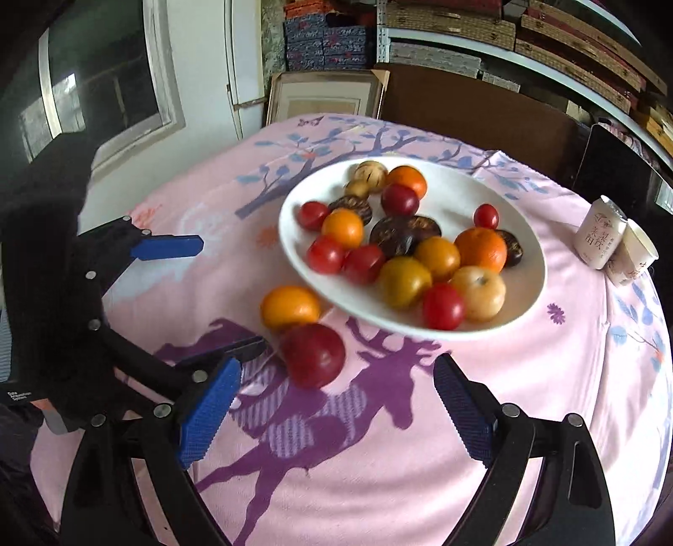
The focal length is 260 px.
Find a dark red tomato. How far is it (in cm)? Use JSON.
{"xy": [313, 355], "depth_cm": 14.0}
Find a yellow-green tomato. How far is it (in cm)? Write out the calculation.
Location: (404, 281)
Edges: (383, 301), (419, 261)
Size in pixels = √((419 - 383)² + (301 - 261)²) = 54 px
Real size ≈ 3.6 cm
Depth = focal length × real size / size in pixels = 260 × 3.6 / 54 = 17.3 cm
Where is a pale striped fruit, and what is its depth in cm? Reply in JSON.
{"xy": [370, 174], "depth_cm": 26.5}
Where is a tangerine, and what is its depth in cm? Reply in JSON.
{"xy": [406, 180], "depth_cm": 24.4}
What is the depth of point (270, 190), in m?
0.304
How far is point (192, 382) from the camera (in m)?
0.091
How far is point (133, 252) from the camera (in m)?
0.139
